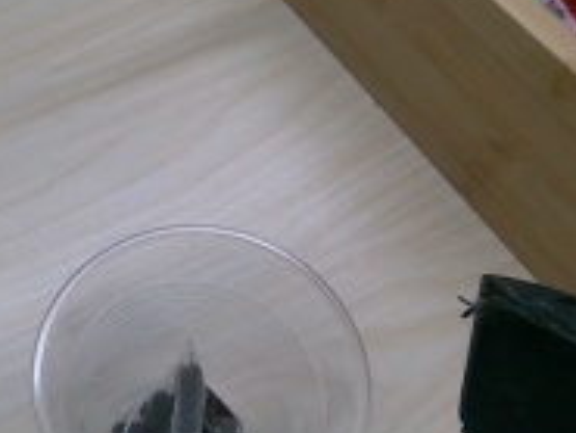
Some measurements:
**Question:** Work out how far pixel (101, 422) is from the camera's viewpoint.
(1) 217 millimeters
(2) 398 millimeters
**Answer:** (1) 217 millimeters

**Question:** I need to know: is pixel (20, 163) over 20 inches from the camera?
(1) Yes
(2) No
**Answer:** (2) No

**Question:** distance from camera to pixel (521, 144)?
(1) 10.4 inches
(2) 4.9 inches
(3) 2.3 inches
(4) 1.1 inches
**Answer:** (1) 10.4 inches

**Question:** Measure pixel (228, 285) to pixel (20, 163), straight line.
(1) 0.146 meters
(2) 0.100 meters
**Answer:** (2) 0.100 meters

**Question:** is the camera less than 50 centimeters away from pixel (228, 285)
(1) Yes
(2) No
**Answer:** (1) Yes

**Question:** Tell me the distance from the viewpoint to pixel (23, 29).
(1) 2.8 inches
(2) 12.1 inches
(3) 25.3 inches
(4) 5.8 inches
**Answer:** (2) 12.1 inches

